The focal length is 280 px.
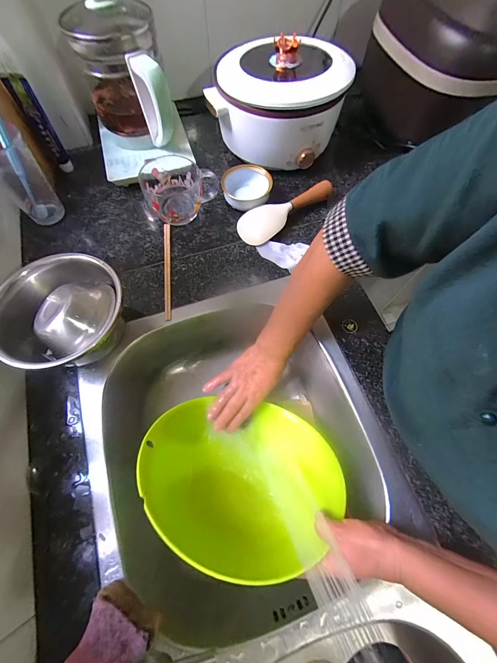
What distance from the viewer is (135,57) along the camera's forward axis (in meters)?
0.46

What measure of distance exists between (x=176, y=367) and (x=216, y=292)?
0.649 ft

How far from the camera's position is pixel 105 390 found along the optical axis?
421 mm

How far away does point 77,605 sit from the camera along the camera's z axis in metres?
0.32

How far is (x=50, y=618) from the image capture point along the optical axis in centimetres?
31.4

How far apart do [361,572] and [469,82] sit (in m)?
0.76

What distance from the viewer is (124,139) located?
583mm

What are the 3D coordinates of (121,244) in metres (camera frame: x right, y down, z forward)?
(-0.242, -0.166, 0.531)

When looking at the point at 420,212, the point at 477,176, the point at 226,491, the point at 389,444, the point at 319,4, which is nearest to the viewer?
the point at 477,176

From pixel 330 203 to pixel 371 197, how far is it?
33.3cm

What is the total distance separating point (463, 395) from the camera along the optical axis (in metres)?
0.23

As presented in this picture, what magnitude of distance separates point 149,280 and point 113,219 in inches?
6.89

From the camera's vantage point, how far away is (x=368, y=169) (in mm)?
616

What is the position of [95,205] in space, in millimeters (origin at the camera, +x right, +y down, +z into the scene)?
(-317, -259, 575)

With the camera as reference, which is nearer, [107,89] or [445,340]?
[445,340]

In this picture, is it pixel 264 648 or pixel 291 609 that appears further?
pixel 291 609

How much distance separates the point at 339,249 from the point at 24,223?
58.4cm

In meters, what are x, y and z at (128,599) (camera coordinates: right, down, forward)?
(-0.132, 0.294, 0.305)

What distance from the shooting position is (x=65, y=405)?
413mm

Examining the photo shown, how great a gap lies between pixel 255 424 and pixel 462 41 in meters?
0.74

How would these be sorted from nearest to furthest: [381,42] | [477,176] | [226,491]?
[477,176]
[226,491]
[381,42]

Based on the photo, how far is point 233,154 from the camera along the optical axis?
61.8 centimetres

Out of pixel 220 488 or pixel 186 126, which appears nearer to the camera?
pixel 220 488
